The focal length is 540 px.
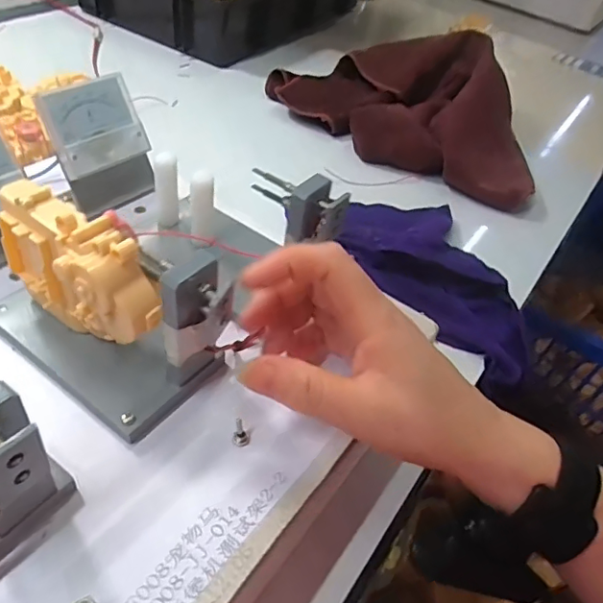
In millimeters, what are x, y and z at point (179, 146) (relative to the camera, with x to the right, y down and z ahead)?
(-132, -167, 577)

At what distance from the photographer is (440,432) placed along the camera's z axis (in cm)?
24.6

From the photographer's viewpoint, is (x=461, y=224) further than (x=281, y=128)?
No

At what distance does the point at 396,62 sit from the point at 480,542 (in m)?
0.610

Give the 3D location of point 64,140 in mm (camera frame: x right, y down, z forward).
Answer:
(-154, -105, 349)

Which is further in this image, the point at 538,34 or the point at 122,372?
the point at 538,34

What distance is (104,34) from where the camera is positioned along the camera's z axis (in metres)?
0.765

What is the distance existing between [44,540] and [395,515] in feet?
0.644

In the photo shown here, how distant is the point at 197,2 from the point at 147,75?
0.118 meters

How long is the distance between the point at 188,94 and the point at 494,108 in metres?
0.371

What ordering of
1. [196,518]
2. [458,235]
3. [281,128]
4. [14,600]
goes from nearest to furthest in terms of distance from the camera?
[14,600], [196,518], [458,235], [281,128]

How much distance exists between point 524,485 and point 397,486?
0.094m

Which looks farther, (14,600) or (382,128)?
(382,128)

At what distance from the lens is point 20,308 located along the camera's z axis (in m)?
0.301

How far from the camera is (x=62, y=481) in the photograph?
0.774 feet

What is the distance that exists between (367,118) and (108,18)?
0.468 metres

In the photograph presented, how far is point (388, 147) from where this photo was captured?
60.3 cm

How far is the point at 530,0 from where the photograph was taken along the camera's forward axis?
106.2 cm

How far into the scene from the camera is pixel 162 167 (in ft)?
1.133

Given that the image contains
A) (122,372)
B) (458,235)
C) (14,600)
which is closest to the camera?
(14,600)

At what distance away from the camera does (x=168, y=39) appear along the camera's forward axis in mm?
755

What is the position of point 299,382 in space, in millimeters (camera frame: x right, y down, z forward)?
(-1, 36, 236)

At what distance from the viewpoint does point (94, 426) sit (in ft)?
0.875
